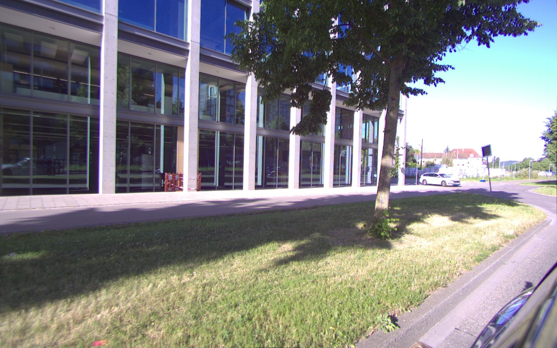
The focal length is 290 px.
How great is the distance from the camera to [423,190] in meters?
21.8

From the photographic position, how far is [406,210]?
9682 mm

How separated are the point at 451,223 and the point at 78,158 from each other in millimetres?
14858

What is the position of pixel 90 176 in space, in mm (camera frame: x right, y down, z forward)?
(-9458, 284, 14819)

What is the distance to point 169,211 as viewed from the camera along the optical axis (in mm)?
8791

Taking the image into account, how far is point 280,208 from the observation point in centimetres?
1045

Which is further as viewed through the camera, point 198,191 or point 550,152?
point 550,152

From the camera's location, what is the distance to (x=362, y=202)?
11.8 metres

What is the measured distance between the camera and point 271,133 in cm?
2030

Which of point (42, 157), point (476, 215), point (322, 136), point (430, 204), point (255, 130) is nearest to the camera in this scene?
point (476, 215)

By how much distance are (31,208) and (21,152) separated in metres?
5.33

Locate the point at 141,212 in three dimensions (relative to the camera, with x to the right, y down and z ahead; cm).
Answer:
(-393, 117, 848)

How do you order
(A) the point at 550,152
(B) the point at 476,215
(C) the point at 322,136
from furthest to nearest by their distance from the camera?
(A) the point at 550,152 → (C) the point at 322,136 → (B) the point at 476,215

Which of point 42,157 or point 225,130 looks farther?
point 225,130

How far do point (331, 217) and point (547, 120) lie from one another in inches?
1509

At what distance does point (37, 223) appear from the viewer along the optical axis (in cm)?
656

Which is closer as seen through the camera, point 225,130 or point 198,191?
point 198,191

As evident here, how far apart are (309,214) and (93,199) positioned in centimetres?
774

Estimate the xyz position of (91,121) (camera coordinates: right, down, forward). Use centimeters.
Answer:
(-939, -241, 1475)

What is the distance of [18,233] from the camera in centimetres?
574

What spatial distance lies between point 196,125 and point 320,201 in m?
7.21

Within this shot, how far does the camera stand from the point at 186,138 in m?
14.6

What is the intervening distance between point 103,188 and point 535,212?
16378 millimetres
